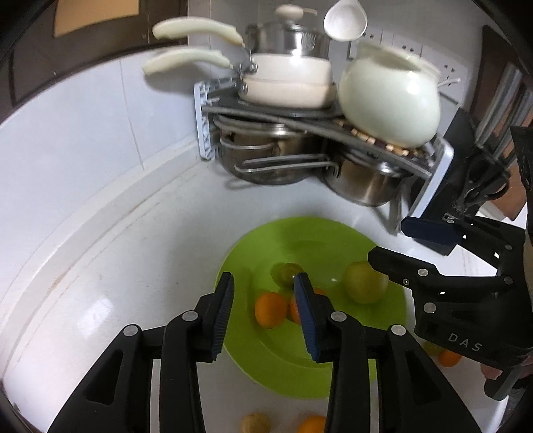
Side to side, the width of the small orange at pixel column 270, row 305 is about 1.2 inches.
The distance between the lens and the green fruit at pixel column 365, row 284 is 7.2 inches.
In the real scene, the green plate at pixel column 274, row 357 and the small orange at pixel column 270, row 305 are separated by 2.0 inches, point to point.
